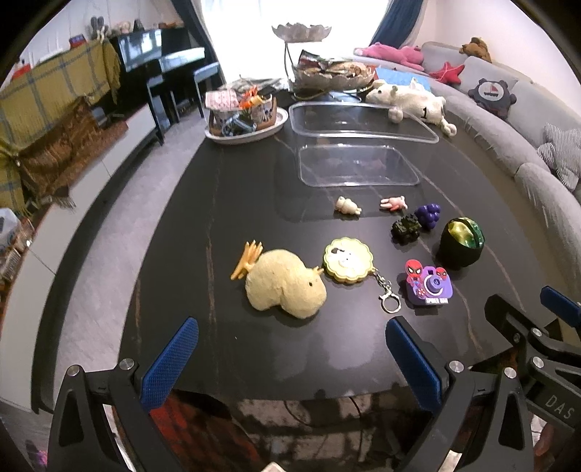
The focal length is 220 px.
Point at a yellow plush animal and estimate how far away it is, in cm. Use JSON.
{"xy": [285, 284], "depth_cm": 20.1}
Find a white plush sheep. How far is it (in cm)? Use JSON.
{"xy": [410, 100], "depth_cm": 48.6}
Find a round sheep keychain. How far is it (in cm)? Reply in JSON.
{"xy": [349, 260], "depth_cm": 24.5}
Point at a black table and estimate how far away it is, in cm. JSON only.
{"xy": [225, 189], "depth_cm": 35.7}
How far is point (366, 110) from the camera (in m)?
0.351
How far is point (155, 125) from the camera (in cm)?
130.8
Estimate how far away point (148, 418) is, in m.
0.040
